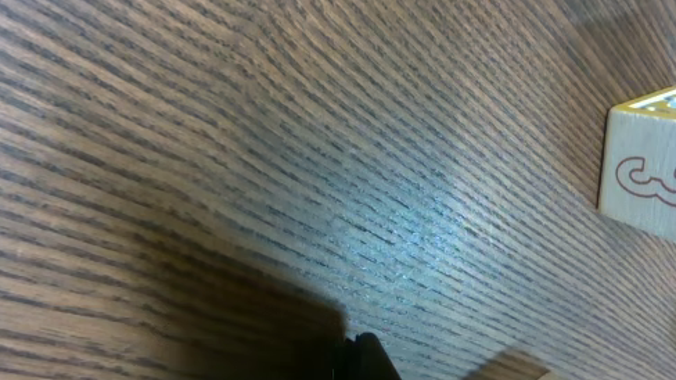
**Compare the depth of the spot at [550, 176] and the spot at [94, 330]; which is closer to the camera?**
spot at [94, 330]

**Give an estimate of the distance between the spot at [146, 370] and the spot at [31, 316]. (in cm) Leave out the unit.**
2.1

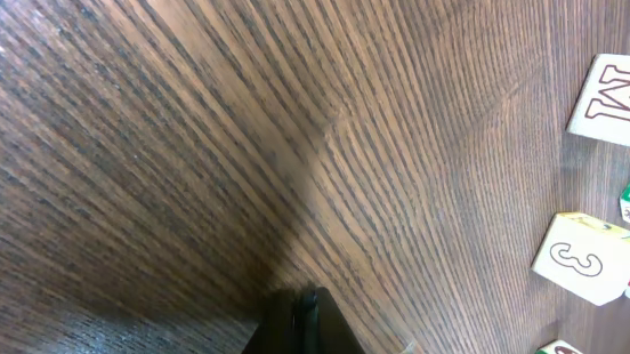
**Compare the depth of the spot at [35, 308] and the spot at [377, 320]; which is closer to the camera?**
spot at [35, 308]

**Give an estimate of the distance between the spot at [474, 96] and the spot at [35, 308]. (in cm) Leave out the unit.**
11.6

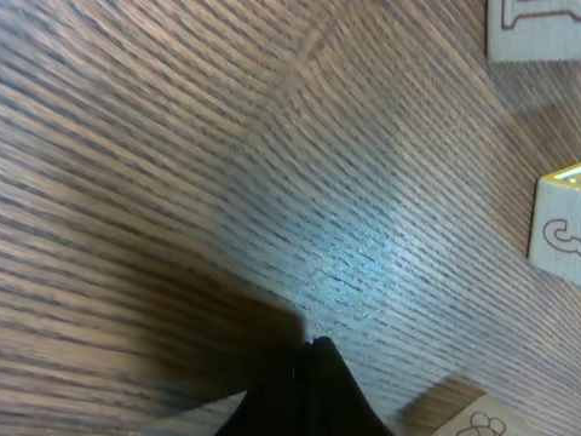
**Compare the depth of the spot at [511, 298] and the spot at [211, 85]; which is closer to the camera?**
spot at [211, 85]

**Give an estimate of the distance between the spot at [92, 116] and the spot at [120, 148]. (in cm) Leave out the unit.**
0.6

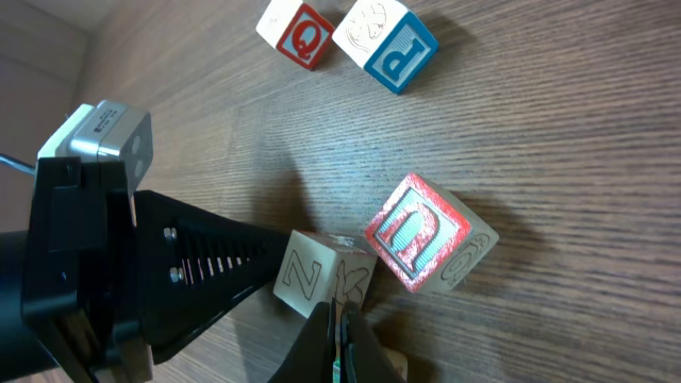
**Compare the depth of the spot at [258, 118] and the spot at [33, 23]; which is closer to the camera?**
spot at [258, 118]

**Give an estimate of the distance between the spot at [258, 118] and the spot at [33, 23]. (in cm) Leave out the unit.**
70.0

